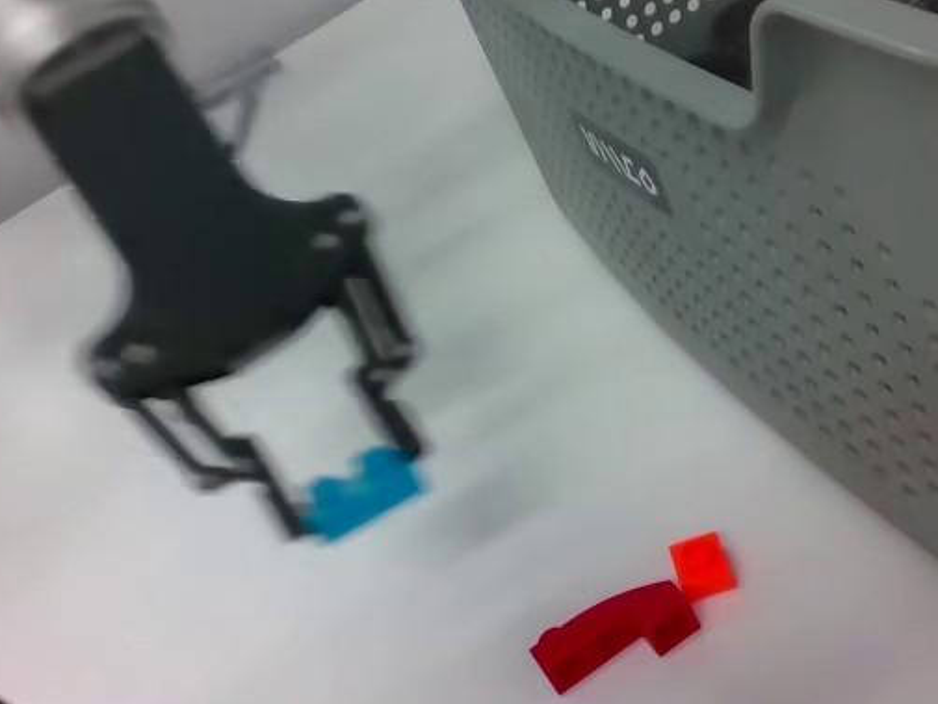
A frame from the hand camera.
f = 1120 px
Planning a pinch grasp on the red block at 704,569: how wide is it? 0.6 in
From the camera, how far is the blue block at 346,504? 13.5 in
Work out how far the red block at 704,569 is from the camera's viewpoint. 13.3 in
